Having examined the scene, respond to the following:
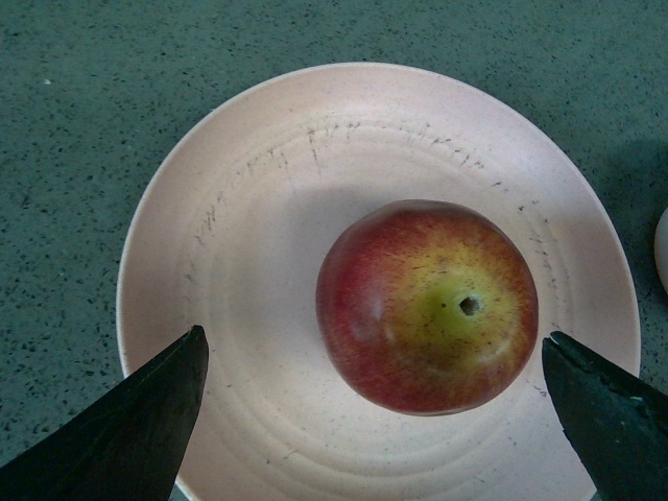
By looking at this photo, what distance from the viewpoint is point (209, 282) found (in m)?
0.185

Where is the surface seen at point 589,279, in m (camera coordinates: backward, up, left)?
(-0.200, -0.011, -0.124)

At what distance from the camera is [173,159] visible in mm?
178

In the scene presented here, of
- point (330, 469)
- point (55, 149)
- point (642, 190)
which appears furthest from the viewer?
point (642, 190)

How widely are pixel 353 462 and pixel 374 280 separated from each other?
0.087 m

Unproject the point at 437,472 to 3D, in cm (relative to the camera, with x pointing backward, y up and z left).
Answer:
(-17.3, -9.0, -4.4)

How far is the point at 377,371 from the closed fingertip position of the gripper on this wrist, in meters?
0.031

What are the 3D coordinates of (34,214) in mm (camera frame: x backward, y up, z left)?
(-189, 19, 137)

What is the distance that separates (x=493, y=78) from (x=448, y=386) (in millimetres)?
213

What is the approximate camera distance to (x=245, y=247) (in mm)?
194

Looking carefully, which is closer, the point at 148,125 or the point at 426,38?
the point at 148,125

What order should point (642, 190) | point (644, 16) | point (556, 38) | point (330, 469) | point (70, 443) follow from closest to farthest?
point (70, 443)
point (330, 469)
point (642, 190)
point (556, 38)
point (644, 16)

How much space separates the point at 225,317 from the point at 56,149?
0.394 feet

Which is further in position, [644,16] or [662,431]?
[644,16]

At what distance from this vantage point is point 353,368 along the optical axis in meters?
0.137

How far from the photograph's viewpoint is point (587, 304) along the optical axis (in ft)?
0.651

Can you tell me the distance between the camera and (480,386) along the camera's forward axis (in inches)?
4.90

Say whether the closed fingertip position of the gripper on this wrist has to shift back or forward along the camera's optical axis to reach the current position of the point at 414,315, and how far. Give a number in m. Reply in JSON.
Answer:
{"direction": "forward", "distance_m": 0.023}

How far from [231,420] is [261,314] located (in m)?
0.045

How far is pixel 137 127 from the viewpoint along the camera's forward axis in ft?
0.695

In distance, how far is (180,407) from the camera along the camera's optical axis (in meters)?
0.087

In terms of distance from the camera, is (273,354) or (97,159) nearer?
(273,354)

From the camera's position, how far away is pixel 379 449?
173mm

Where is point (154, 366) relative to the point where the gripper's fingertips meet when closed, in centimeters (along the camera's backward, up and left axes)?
(1.8, -0.1, 4.5)

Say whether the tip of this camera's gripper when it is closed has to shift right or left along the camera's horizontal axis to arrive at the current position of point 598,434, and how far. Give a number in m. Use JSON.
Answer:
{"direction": "right", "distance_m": 0.044}

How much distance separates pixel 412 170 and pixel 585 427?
0.157 meters

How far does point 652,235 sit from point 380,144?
0.540 ft
